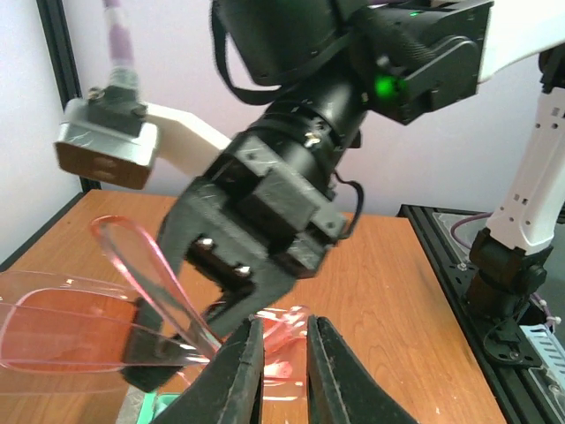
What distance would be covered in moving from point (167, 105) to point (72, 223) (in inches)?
11.66

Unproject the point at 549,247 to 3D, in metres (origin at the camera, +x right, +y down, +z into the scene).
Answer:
(0.346, 0.044, 0.437)

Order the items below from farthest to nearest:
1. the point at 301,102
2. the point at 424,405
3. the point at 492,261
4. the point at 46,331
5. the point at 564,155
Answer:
the point at 492,261 > the point at 424,405 > the point at 564,155 > the point at 301,102 > the point at 46,331

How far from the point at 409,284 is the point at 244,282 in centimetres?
49.6

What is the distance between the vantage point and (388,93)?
202 millimetres

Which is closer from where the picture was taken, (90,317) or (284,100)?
(90,317)

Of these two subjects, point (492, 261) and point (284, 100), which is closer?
point (284, 100)

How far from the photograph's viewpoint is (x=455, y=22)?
19.3cm

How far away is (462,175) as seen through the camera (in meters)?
0.768

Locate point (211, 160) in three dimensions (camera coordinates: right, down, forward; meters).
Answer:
(-0.034, -0.026, 0.170)

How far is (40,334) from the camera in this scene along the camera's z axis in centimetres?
12.6

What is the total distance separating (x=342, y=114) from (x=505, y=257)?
0.382 metres

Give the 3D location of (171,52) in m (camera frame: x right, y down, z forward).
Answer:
(-0.208, -0.309, 0.661)

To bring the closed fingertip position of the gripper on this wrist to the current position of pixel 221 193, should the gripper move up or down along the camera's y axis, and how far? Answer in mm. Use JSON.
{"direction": "up", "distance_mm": 43}

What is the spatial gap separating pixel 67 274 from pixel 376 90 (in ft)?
1.778

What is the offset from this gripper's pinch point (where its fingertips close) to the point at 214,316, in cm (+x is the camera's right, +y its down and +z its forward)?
(-3.1, 1.3, 6.4)

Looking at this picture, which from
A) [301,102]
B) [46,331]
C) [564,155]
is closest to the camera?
[46,331]

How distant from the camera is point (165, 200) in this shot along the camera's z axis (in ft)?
2.446

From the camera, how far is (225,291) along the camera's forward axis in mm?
179

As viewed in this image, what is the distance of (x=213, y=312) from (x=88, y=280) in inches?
17.87

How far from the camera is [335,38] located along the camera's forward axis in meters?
0.184

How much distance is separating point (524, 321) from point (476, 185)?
1.104 feet

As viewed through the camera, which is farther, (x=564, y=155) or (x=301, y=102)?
(x=564, y=155)

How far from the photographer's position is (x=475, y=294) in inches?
20.59

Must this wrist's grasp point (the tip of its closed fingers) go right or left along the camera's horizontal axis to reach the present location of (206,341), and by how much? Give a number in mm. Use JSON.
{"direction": "left", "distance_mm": 33}

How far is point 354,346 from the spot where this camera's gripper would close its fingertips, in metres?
0.416

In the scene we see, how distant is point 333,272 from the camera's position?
0.597 meters
